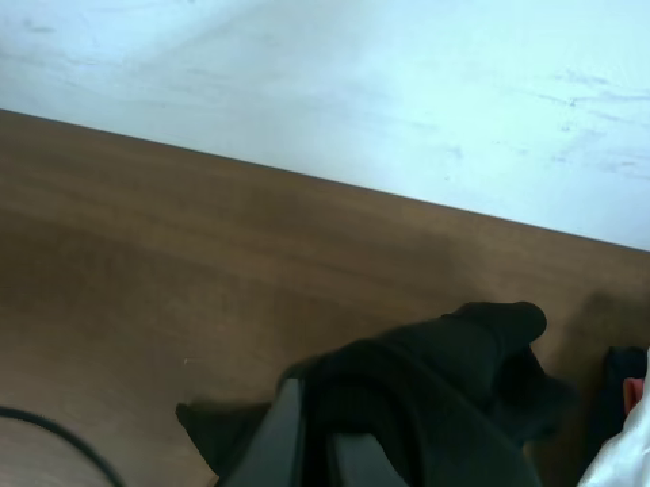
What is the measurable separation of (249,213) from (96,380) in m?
0.25

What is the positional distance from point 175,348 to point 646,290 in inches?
19.43

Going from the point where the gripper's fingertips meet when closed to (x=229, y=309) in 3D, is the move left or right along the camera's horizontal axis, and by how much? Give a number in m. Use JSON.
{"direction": "left", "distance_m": 0.103}

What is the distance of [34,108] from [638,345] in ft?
2.67

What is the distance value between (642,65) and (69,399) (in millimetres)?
580

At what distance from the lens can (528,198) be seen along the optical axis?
1.492 ft

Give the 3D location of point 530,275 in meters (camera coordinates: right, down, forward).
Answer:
(0.217, 0.034, 0.470)

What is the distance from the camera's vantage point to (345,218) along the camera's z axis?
1.708 feet

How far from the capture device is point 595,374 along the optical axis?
0.42 meters

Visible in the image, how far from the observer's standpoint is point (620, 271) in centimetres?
46.4

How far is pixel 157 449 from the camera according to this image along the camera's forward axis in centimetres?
42.5

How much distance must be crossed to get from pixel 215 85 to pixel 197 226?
0.17 m

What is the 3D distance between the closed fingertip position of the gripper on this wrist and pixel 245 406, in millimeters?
373

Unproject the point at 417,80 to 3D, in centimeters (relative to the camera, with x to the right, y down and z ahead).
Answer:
(7.6, -13.5, 36.4)

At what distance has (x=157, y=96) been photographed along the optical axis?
505 millimetres

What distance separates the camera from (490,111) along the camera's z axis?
36.9 centimetres

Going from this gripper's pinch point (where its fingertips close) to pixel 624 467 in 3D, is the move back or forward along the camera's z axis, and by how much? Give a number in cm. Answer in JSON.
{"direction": "forward", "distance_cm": 23.1}

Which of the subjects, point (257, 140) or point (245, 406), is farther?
point (257, 140)

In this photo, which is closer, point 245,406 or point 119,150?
point 245,406

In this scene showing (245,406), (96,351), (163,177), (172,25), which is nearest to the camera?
(172,25)

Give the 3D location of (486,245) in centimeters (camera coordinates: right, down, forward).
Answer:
(17.8, 0.2, 48.9)

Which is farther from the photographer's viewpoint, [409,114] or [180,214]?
[180,214]

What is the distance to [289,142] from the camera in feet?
1.65

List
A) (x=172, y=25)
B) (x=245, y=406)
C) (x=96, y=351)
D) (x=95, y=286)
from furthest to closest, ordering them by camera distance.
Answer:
1. (x=95, y=286)
2. (x=96, y=351)
3. (x=245, y=406)
4. (x=172, y=25)

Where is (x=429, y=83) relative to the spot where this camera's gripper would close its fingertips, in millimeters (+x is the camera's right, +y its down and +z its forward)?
(89, -167, 268)

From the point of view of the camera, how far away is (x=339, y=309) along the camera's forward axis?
47.3cm

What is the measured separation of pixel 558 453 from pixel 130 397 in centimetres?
41.5
